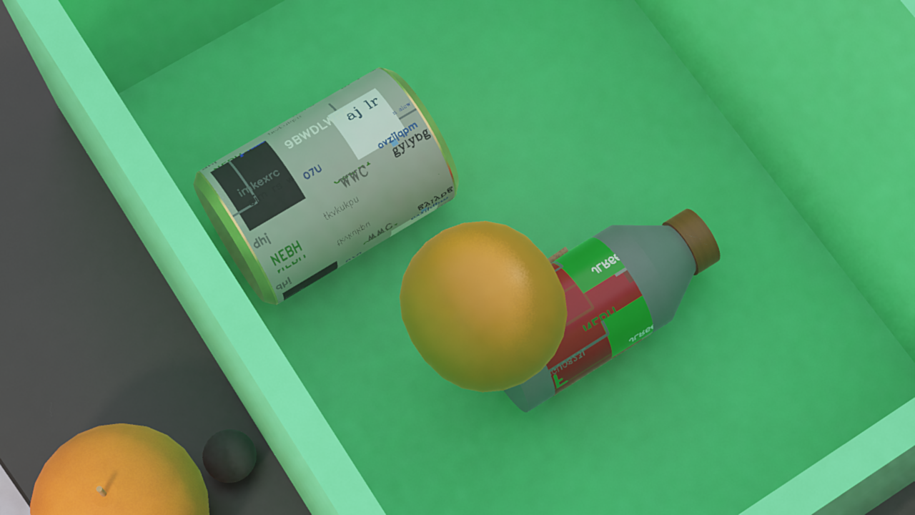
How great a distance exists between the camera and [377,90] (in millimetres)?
802

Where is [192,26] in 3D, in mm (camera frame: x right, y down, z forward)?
(-136, -118, 867)

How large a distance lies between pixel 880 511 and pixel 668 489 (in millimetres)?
101

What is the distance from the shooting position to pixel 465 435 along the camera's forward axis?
2.677 feet

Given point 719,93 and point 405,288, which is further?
point 719,93

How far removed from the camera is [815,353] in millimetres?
830

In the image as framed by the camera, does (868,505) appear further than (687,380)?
No

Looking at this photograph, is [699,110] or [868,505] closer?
[868,505]

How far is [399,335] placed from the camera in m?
0.834

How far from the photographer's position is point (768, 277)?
843 millimetres

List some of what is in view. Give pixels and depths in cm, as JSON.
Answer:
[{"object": "can", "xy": [328, 184], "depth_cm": 78.5}, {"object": "ball", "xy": [229, 455], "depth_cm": 79.1}]

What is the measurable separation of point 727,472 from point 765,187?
15.0cm

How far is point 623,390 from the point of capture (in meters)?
0.823

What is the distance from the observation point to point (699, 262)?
0.809 meters

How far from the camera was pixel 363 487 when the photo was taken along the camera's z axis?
587mm

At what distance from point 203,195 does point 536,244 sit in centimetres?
17.0

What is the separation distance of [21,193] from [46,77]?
84mm

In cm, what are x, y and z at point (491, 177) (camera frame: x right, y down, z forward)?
(1.7, -4.1, 86.3)
